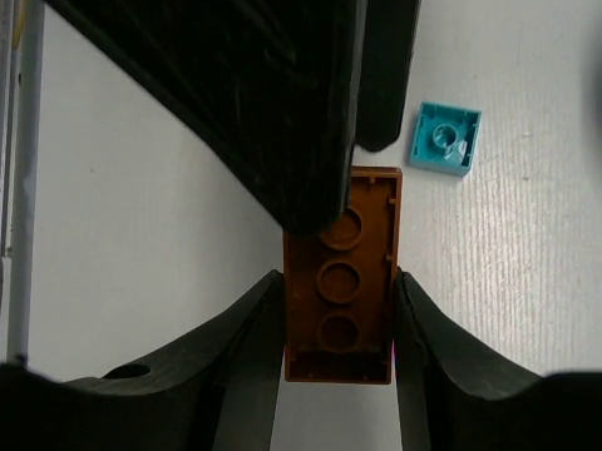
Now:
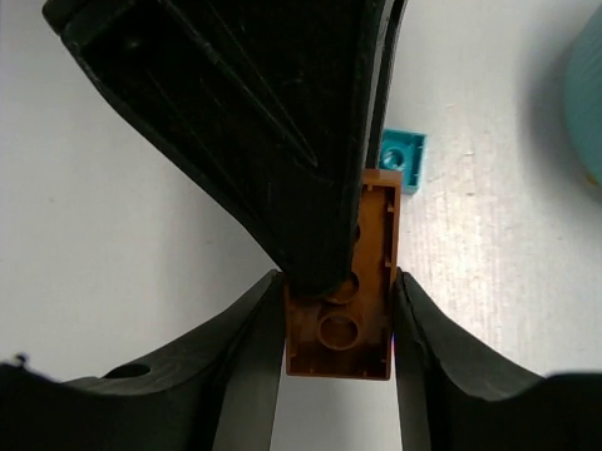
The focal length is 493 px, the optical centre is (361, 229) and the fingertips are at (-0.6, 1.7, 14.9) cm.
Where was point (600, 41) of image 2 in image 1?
out of view
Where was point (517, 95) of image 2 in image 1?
[582, 72]
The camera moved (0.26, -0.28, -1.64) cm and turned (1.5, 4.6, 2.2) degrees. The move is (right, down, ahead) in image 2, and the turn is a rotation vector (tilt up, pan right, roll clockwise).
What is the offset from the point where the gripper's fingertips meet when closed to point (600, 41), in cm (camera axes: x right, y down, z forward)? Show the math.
Match in image 1: out of view, so can't triangulate
Estimated depth: about 23.0 cm
Right of the camera: about 11.3 cm
Down from the camera: about -8.9 cm
From the fingertips = (right, down, depth) - fingertips = (11.3, -8.9, 23.0) - (-0.6, 1.7, 14.9) = (11.9, -10.6, 8.1) cm
Is that point where the fingertips would close? no
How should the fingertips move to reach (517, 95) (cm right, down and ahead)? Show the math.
Match in image 1: (582, 72)
Lens distortion: small, but the parallax is too slight for a reliable depth
Estimated depth: about 30.1 cm
Right of the camera = (x - centre x) * depth / focal length = (517 - 361) * 30.1 / 493 = 9.5 cm
Down from the camera = (y - centre y) * depth / focal length = (95 - 229) * 30.1 / 493 = -8.2 cm
From the fingertips = (right, down, depth) - fingertips = (9.5, -8.2, 30.1) - (-0.6, 1.7, 14.9) = (10.1, -9.9, 15.2) cm
Is that point where the fingertips would close? no
